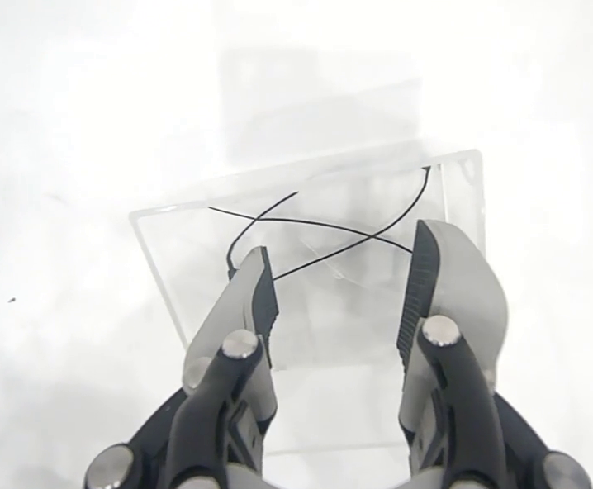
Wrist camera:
Looking through the camera, point <82, 190> is about 155 mm away.
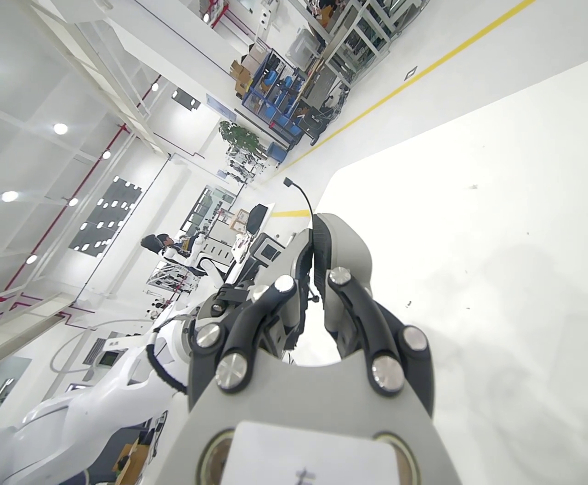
Looking through the camera, point <438, 187> is about 372 mm away.
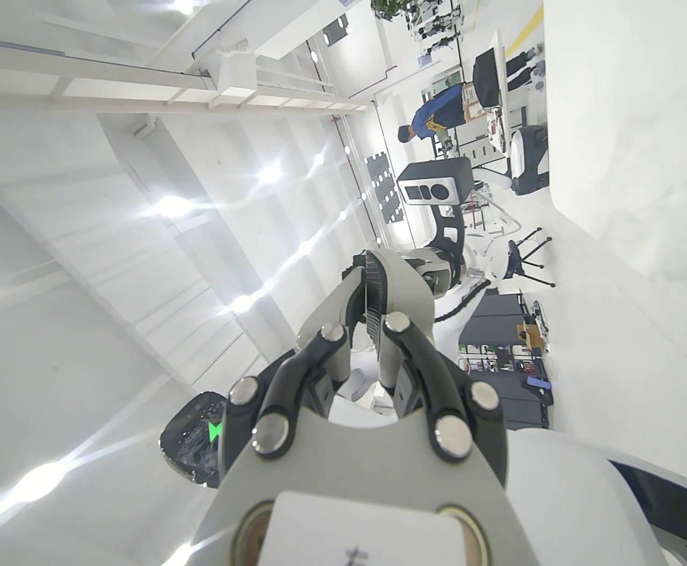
Looking through the camera, point <182, 283> is about 3067 mm away.
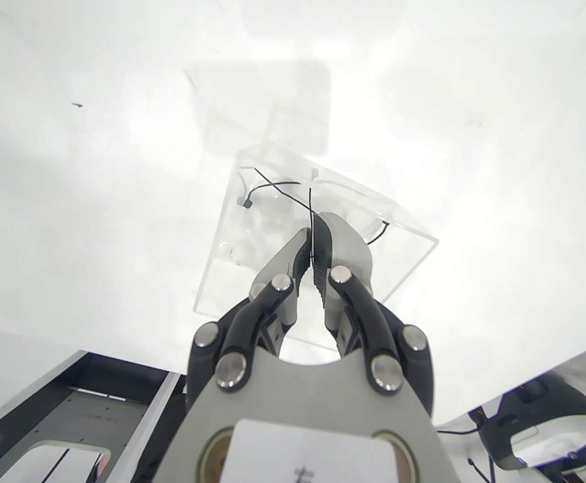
Looking through the camera, point <137, 246> is about 143 mm away.
